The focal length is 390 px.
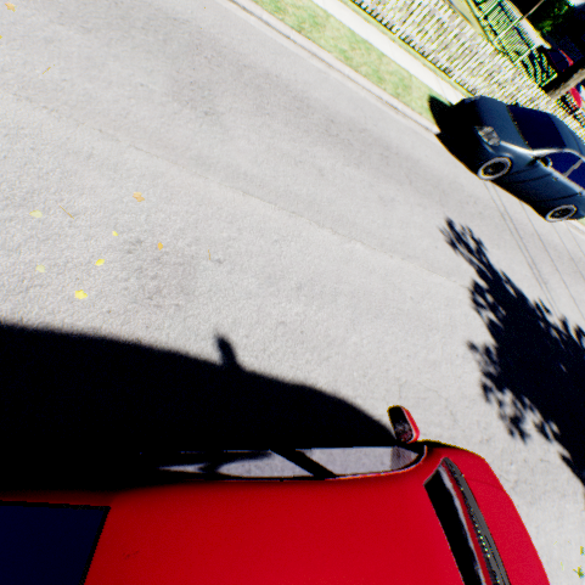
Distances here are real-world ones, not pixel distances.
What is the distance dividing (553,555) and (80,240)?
6.25m

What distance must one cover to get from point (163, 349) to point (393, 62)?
9599mm

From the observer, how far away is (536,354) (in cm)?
709

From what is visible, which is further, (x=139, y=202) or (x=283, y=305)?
(x=283, y=305)

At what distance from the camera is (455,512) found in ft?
7.86

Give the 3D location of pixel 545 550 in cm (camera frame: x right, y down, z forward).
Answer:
(292, 298, 495)

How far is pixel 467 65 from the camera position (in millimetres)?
11918

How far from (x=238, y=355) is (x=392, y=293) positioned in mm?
2641

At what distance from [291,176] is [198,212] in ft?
5.62

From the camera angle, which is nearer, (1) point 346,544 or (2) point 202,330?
(1) point 346,544

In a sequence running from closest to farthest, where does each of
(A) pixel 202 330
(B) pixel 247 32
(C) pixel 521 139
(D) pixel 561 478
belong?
1. (A) pixel 202 330
2. (D) pixel 561 478
3. (B) pixel 247 32
4. (C) pixel 521 139

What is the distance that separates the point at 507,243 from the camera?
868 centimetres

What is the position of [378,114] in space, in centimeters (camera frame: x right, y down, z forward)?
(174, -365, 789)

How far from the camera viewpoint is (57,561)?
3.79 feet

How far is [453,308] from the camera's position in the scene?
20.2 feet

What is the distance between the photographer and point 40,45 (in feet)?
12.1

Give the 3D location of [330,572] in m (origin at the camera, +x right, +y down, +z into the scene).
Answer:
(0.13, 1.02, 1.51)

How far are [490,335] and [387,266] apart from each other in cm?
223

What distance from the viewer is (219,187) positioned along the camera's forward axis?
4.33 metres

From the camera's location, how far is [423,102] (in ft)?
31.1

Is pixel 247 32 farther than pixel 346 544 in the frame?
Yes

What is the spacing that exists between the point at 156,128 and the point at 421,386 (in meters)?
4.32

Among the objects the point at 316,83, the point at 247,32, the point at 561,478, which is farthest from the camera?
the point at 316,83
